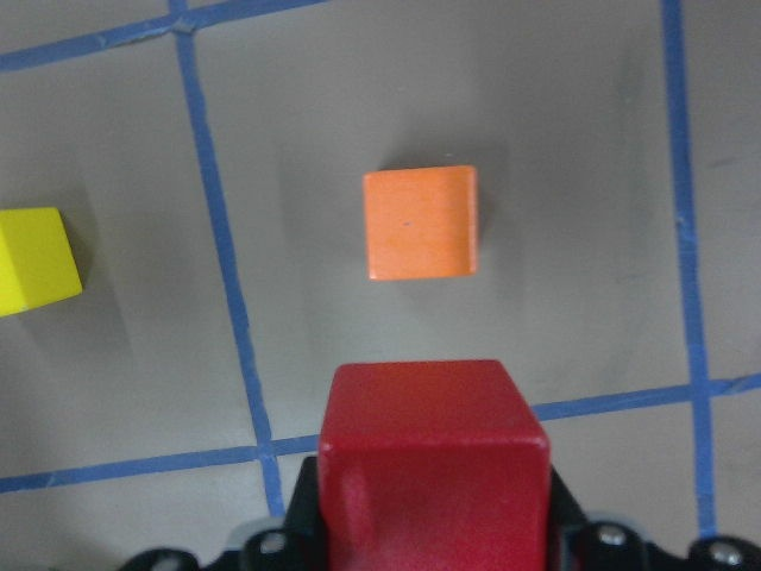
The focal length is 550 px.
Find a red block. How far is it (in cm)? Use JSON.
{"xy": [434, 458], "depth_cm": 11.9}
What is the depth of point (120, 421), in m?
0.328
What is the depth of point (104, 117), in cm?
29.6
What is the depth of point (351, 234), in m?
0.299
